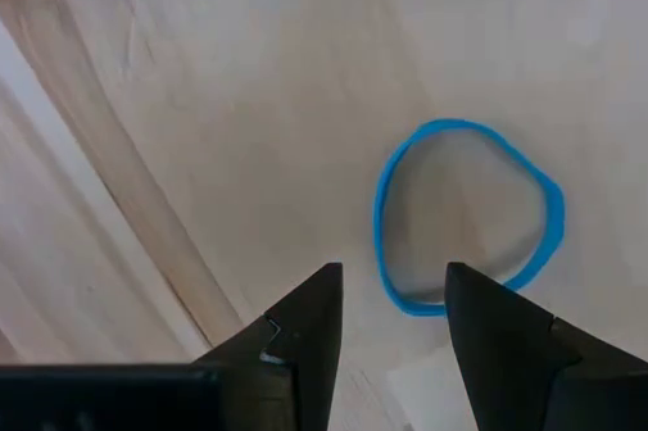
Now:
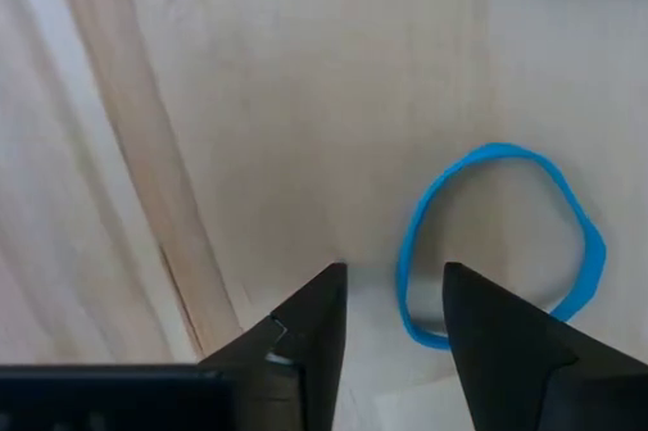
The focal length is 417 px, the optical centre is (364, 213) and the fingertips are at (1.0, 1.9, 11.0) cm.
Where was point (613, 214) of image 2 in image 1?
[563, 165]
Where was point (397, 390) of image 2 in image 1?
[400, 365]
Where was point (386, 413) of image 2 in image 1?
[397, 387]
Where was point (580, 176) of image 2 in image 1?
[522, 137]
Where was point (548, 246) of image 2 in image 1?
[511, 207]
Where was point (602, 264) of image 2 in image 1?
[563, 214]
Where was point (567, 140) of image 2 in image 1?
[501, 106]
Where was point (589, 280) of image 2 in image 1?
[555, 230]
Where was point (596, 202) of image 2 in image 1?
[545, 158]
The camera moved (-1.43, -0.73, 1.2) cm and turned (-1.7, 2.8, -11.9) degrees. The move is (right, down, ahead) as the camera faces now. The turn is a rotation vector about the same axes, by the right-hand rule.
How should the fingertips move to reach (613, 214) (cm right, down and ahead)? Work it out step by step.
Same point in image 1: (563, 165)
Lens distortion: small
With the camera's turn undone = (563, 165) rotated by (1.7, -2.8, 11.9) degrees = (546, 193)
Shift in x = 546 - 613 = -67 px
Pixels from centre = 546 - 364 = 182 px
Depth = (focal length × move right - pixels from centre × move ahead) / shift = (417 × (-1.43) - 182 × 1.2) / (-67) = (-596.31 - 218.4) / (-67) = -814.71 / (-67) = 12.2 cm
Right of the camera = (x - centre x) × depth / focal length = (613 - 364) × 12.2 / 417 = 7.3 cm
Down from the camera = (y - centre y) × depth / focal length = (214 - 213) × 12.2 / 417 = 0.0 cm
From the fingertips = (right, down, depth) - fingertips = (7.3, 0.0, 12.2) - (1.0, 1.9, 11.0) = (6.3, -1.9, 1.2) cm
Between the fingers? no
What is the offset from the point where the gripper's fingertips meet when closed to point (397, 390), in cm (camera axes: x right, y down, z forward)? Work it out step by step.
Same point in image 1: (400, 365)
Lens distortion: small
With the camera's turn undone = (400, 365) rotated by (1.7, -2.8, 11.9) degrees = (349, 353)
Shift in x = 349 - 397 = -48 px
Pixels from centre = 349 - 364 = -15 px
Depth = (focal length × move right - pixels from centre × move ahead) / shift = (417 × (-1.43) - (-15) × 1.2) / (-48) = (-596.31 - (-18)) / (-48) = -578.31 / (-48) = 12.0 cm
Right of the camera = (x - centre x) × depth / focal length = (397 - 364) × 12.0 / 417 = 0.9 cm
Down from the camera = (y - centre y) × depth / focal length = (390 - 213) × 12.0 / 417 = 5.1 cm
From the fingertips = (right, down, depth) - fingertips = (0.9, 5.1, 12.0) - (1.0, 1.9, 11.0) = (-0.1, 3.2, 1.0) cm
Between the fingers? no
